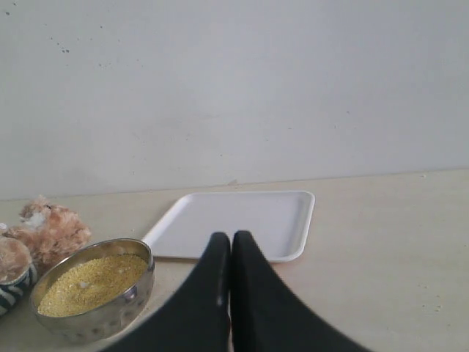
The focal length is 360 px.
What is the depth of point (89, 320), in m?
0.371
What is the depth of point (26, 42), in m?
0.676
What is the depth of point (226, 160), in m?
0.717
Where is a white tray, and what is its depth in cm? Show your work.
Pixel: (275, 216)
Opposite edges: (151, 228), (308, 226)
Size in pixels = sqrt((308 - 151)**2 + (228 - 226)**2) = 157 px
Physical size ~ 25.9 cm
Depth = focal length * physical size / size in pixels = 360 * 25.9 / 157 = 59.4 cm
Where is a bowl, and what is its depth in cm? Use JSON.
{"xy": [97, 324], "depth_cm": 37.7}
